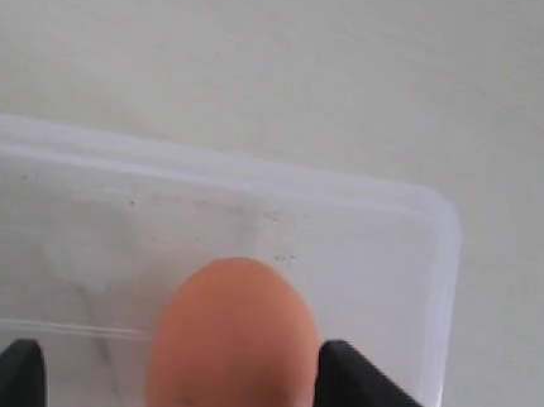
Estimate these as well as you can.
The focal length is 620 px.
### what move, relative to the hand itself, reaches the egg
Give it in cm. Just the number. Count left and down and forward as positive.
[-0.9, 0.6, 0.8]

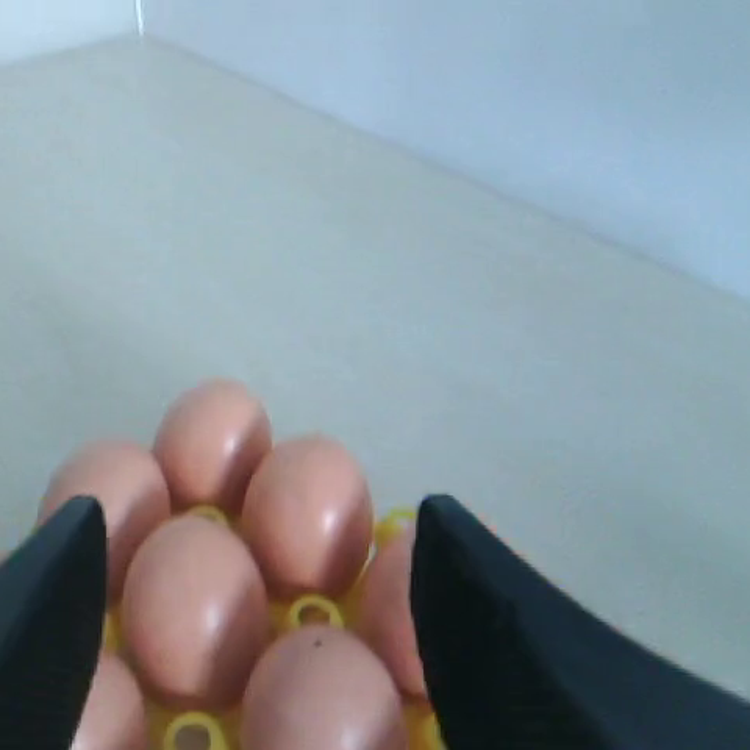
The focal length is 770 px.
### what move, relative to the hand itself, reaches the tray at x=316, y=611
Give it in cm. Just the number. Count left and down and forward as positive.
[-1.5, 8.1, 8.3]

